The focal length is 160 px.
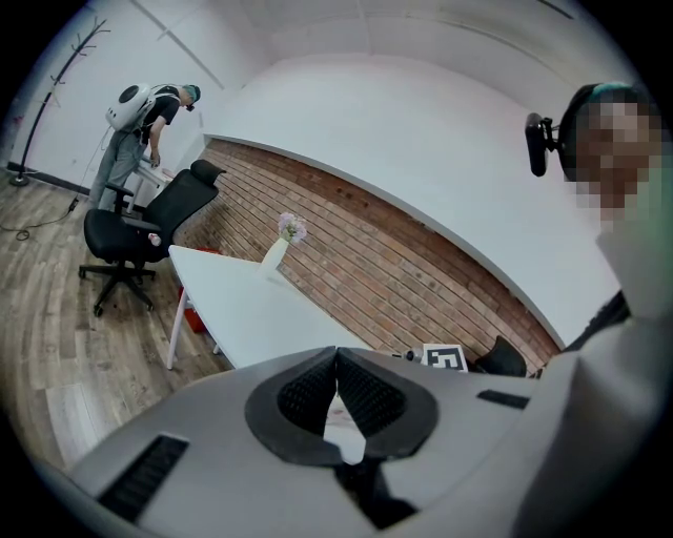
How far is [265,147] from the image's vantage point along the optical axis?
100.8cm

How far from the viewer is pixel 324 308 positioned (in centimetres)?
86.1

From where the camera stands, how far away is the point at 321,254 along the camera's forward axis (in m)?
0.898

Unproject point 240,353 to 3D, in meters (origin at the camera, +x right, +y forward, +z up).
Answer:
(-0.212, 0.294, -0.188)

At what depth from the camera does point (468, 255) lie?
0.699 metres

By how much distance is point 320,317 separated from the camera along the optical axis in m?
0.748

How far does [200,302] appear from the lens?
333mm

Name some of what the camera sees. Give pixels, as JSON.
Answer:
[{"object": "person", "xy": [138, 138]}]

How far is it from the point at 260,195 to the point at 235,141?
883 mm

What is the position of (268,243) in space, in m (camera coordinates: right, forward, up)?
(-0.453, 1.003, 0.171)

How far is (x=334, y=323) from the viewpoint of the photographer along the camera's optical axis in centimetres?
80.5

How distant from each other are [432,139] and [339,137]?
549mm

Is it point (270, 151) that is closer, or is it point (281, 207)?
point (281, 207)

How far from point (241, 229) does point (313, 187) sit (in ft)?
2.079

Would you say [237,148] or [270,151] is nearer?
[270,151]

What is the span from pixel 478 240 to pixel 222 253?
166.4 cm

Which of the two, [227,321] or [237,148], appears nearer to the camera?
[227,321]

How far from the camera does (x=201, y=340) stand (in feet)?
2.874
